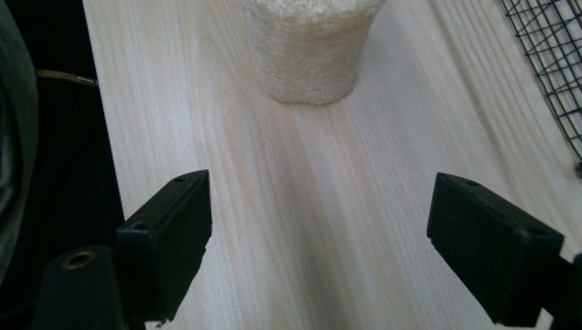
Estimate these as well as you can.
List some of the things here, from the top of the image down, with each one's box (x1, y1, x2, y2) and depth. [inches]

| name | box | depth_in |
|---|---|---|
| white woven container | [242, 0, 384, 104] | 4.8 |
| black wire mesh basket | [500, 0, 582, 177] | 6.8 |

